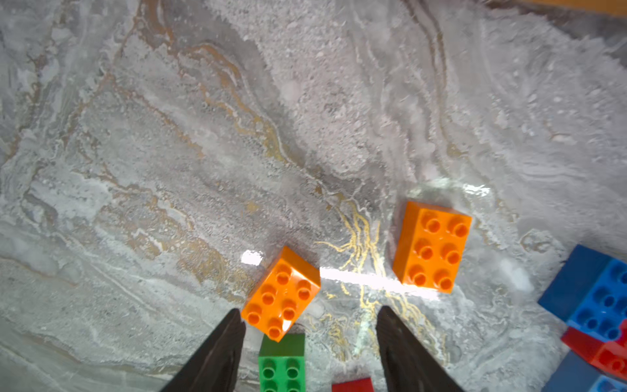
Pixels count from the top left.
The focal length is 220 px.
**Question:** Which is further off, the surface at column 191, row 345 or the surface at column 382, row 161?
**Answer:** the surface at column 191, row 345

**Question:** depth of the surface at column 302, row 223
No need to be exact.
**Answer:** about 15cm

**Question:** I'd like the distance from the camera to the surface at column 368, row 297. No need to be exact.
**Answer:** about 16cm

**Question:** Tell me the distance between the surface at column 368, row 297 and the skewed orange brick @ column 281, row 294. No need to be exact.
**Answer:** about 6cm

**Question:** Let me check the distance from the surface at column 302, row 193 to the surface at column 550, row 78. No need to be exact.
**Answer:** about 17cm

**Question:** How far is the skewed orange brick @ column 281, row 294 from me, looking through this camera? No need to be exact.
**Answer:** about 14cm

**Question:** Q: distance between the surface at column 71, row 93 and the surface at column 191, row 345? No need to be exact.
**Answer:** about 18cm

